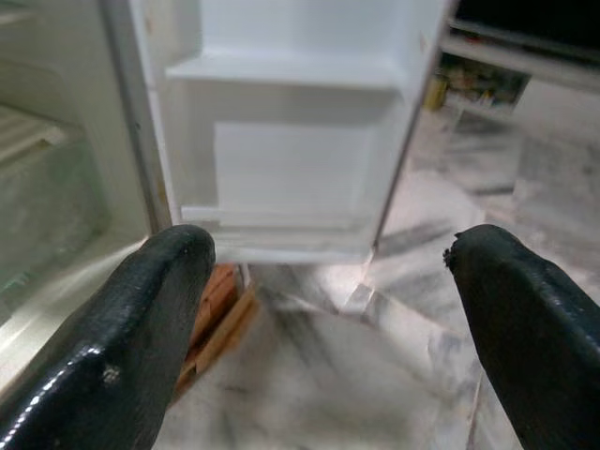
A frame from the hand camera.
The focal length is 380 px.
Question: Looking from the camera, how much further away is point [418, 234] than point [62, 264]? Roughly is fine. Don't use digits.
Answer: Twenty-three inches

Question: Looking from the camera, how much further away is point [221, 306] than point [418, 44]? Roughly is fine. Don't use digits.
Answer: Sixteen inches

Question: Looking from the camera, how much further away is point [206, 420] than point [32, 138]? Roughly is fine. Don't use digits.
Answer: Nine inches

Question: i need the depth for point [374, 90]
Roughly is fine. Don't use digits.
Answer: Twenty inches

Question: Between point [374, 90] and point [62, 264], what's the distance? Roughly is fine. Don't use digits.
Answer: Twenty-two inches

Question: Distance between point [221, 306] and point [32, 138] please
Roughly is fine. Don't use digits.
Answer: Nineteen inches

